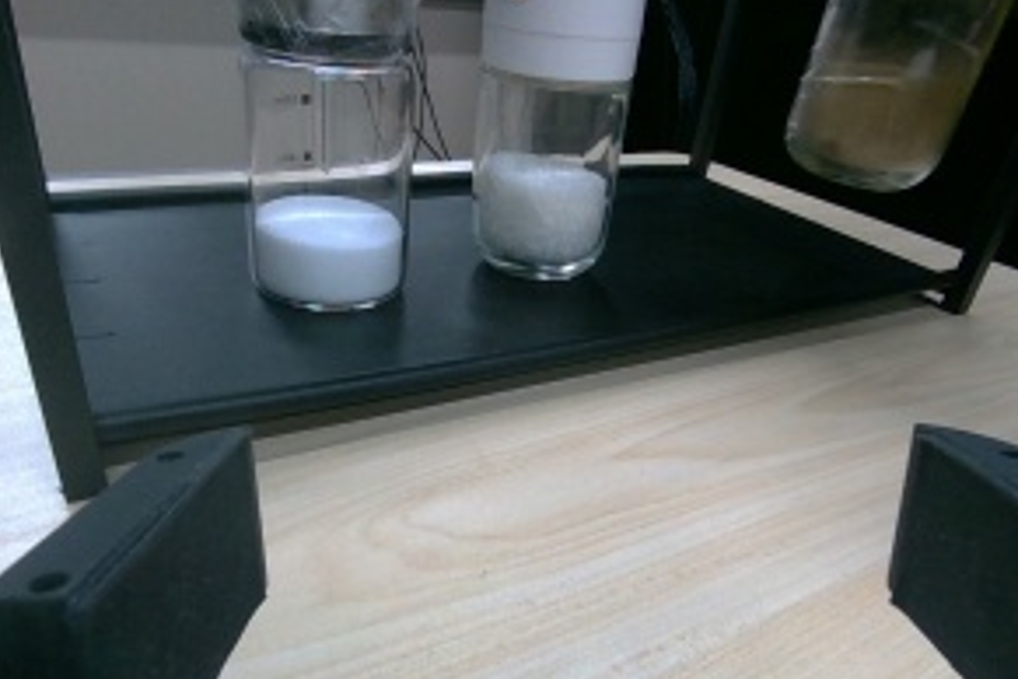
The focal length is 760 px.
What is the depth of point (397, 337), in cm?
26.7
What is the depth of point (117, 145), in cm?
143.8
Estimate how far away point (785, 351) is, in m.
0.315
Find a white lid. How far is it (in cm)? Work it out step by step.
Location: (561, 29)
Endpoints: (484, 33), (638, 33)
Span in pixels = 638 - 484 = 154 px
True span ≈ 5.6 cm
Depth = focal length · true span / span in pixels = 760 · 5.6 / 154 = 27.6 cm
